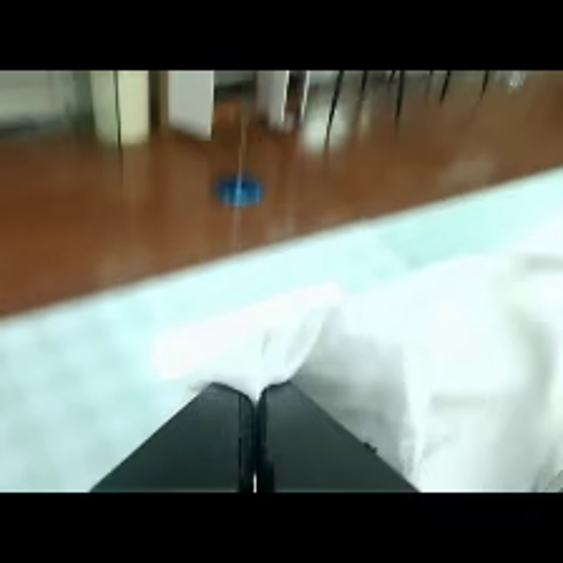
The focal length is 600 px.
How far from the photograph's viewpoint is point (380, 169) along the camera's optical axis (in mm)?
2155

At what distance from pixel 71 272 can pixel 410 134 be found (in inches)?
58.84

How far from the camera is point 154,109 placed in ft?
6.64

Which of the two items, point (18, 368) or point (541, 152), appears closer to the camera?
point (18, 368)

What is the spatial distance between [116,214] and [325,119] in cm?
104.4

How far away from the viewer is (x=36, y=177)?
5.999ft

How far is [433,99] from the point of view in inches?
105.58

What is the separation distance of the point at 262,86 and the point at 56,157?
0.78m

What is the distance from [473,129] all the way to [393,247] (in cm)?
151.8

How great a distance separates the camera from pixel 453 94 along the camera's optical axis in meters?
2.75

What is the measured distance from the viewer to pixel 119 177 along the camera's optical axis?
6.192ft

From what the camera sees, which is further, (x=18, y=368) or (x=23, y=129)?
(x=23, y=129)

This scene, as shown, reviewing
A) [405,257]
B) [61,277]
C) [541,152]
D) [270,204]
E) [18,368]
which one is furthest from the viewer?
[541,152]

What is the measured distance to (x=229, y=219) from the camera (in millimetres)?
1807

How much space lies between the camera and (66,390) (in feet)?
2.83

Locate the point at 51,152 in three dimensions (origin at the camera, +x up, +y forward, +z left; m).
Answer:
(0.448, 1.936, 0.676)

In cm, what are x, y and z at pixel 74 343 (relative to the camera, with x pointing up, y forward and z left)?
(-8.0, 92.9, 28.9)

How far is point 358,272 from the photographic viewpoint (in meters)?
1.15

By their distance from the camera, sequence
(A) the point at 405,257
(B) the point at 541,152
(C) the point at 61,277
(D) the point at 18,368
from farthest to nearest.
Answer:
1. (B) the point at 541,152
2. (C) the point at 61,277
3. (A) the point at 405,257
4. (D) the point at 18,368

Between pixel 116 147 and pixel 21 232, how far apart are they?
529 millimetres

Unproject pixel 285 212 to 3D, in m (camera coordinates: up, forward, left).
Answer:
(0.247, 1.887, -0.072)

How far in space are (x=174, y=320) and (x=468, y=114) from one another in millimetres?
2086
